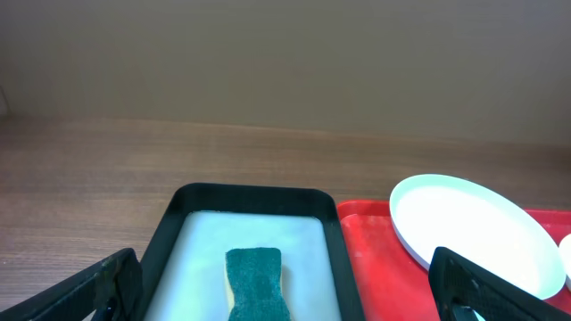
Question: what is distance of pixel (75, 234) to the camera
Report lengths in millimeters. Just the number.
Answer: 316

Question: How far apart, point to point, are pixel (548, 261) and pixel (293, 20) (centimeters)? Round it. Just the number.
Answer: 50

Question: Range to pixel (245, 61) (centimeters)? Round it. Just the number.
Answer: 55

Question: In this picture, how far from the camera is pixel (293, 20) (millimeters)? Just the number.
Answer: 519

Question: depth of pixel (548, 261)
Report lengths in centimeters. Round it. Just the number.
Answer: 31

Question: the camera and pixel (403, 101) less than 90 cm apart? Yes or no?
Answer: Yes

